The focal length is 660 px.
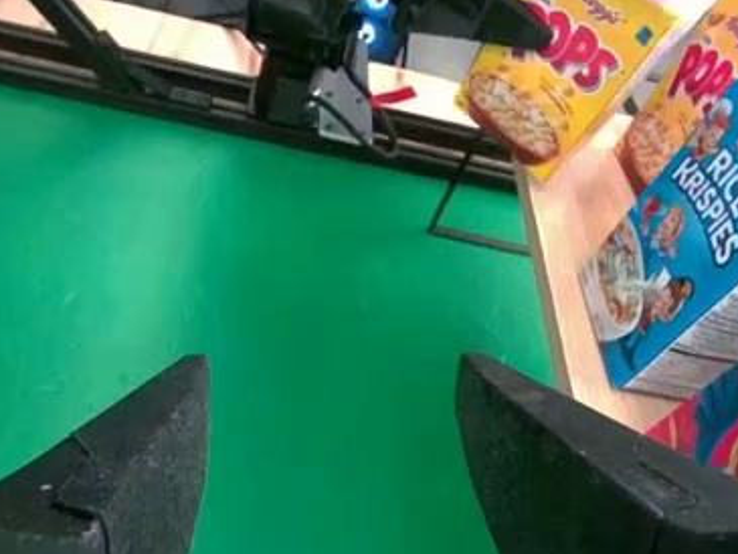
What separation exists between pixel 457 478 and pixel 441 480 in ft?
0.038

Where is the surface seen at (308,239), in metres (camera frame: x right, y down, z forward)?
(-0.050, -0.030, 0.527)

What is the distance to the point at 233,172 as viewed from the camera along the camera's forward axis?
0.553 m

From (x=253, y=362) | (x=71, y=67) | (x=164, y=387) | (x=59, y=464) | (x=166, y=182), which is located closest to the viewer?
(x=59, y=464)

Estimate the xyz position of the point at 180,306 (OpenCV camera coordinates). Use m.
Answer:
(-0.131, 0.020, 0.447)

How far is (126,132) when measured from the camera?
0.548 metres

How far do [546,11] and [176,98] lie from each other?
13.49 inches

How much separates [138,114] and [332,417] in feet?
1.080

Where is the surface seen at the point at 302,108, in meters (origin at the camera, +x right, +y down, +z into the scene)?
(-0.060, -0.147, 0.574)

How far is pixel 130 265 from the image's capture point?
455 mm

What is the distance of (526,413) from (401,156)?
1.787 feet

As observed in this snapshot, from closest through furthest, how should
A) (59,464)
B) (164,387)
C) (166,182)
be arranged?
1. (59,464)
2. (164,387)
3. (166,182)

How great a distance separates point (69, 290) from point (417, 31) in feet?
0.904

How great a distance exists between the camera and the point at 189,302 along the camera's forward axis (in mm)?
450

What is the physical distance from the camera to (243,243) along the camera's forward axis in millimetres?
502

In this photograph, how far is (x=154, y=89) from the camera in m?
0.559

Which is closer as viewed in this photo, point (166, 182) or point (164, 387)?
point (164, 387)

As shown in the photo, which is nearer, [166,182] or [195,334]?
[195,334]

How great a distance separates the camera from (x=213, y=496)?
36.7cm

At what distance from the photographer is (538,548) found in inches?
3.29

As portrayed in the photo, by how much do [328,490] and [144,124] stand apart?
1.170 feet

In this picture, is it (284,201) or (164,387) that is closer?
(164,387)

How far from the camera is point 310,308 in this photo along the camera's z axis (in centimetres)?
48.1
